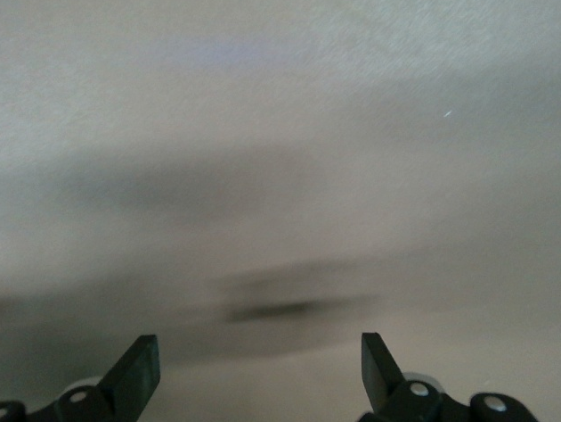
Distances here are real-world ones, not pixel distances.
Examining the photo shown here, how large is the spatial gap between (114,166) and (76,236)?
0.044m

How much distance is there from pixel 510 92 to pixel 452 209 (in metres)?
0.059

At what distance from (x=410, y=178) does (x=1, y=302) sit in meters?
0.225

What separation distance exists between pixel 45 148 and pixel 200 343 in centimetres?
12.7

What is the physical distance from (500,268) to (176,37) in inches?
7.73

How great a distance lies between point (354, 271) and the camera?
0.596 feet

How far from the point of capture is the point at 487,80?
155 millimetres

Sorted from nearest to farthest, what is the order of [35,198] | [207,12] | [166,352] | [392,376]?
[392,376] → [207,12] → [35,198] → [166,352]

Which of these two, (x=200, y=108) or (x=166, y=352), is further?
(x=166, y=352)

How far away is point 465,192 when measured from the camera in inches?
6.67

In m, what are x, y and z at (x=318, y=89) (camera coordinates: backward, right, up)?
(-0.156, 0.017, 0.055)

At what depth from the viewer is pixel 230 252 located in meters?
0.178

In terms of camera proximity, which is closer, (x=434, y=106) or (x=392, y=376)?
(x=392, y=376)

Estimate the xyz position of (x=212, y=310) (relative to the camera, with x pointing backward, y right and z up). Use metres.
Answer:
(-0.188, -0.037, -0.054)

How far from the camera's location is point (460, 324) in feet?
0.627

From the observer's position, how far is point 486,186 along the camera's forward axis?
16.9 centimetres

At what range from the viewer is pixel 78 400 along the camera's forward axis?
0.101 meters

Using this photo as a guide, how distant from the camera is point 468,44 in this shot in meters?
0.150

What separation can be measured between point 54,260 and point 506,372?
26.3 centimetres

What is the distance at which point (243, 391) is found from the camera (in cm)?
20.4

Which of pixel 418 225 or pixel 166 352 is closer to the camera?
pixel 418 225

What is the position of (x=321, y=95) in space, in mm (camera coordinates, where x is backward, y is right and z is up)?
(-156, 18, 53)

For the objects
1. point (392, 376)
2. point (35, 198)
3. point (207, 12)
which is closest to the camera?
point (392, 376)
